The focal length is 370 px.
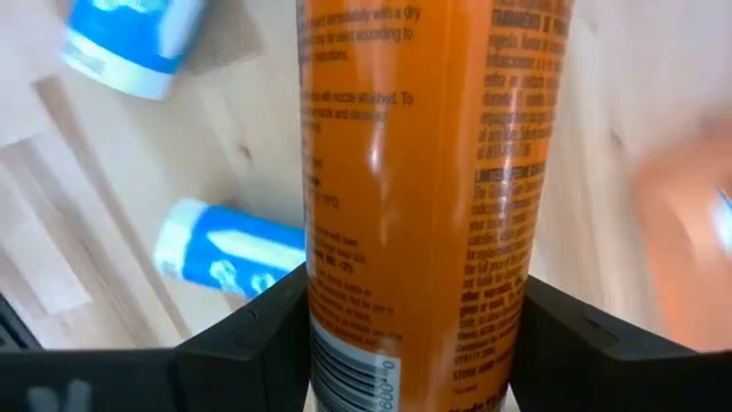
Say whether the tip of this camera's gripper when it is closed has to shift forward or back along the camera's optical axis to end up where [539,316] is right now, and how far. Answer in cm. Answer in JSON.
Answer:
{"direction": "back", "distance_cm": 3.5}

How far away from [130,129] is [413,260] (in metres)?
0.224

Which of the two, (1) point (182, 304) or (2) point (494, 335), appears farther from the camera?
(1) point (182, 304)

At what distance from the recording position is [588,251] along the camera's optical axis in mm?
257

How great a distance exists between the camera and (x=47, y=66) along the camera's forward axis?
208mm

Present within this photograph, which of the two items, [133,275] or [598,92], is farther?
[133,275]

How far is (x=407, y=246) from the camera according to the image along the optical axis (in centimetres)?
6.2

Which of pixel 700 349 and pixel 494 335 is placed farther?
pixel 700 349

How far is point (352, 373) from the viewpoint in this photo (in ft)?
0.234

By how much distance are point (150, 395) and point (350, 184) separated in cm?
4.0

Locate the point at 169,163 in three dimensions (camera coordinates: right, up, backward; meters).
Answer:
(-0.121, 0.028, -0.227)

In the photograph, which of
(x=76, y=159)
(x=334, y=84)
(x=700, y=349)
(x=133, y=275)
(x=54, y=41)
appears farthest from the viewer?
(x=700, y=349)

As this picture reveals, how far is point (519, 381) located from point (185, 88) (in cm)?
22.0

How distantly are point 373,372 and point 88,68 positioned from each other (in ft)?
0.604

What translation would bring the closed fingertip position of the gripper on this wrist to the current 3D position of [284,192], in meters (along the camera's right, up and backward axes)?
(-0.063, 0.028, -0.126)

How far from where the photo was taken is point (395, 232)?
62 millimetres

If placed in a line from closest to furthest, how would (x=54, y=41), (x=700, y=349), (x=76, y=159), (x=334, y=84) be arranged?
(x=334, y=84) → (x=54, y=41) → (x=76, y=159) → (x=700, y=349)

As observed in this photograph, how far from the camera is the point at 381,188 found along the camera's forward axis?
6.1 centimetres

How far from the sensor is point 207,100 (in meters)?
0.216

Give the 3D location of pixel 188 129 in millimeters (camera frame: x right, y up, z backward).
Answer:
(-107, 47, -221)

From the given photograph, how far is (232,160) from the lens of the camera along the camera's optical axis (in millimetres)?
228

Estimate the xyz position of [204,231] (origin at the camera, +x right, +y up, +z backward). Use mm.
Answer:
(-88, -13, -200)

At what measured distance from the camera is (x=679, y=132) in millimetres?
234

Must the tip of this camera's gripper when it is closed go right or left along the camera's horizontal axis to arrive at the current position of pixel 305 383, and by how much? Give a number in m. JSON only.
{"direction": "left", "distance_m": 0.025}

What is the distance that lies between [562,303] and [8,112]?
0.295 metres

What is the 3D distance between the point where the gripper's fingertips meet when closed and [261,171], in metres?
0.149

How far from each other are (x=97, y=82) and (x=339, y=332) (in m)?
0.226
